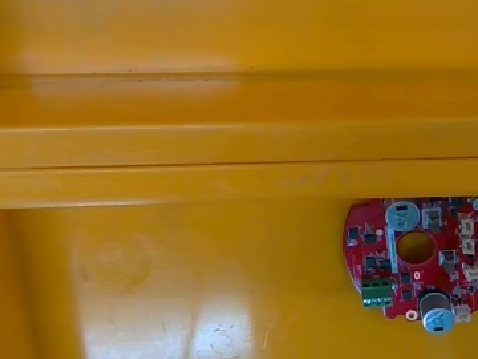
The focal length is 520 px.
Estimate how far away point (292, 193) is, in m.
0.191
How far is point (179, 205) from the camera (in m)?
0.258
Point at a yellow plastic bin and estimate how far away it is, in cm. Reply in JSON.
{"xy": [205, 20], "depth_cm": 22.9}
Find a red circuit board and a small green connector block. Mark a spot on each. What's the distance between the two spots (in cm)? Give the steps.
Red circuit board: at (465, 251), depth ≈ 26.2 cm
Small green connector block: at (371, 293), depth ≈ 26.8 cm
Gap across the image ≈ 5.2 cm
Depth gap = 26.8 - 26.2 = 0.6 cm
Straight-line distance = √(gap across the image² + depth gap²) = √(5.2² + 0.6²) = 5.2 cm
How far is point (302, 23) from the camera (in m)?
0.233
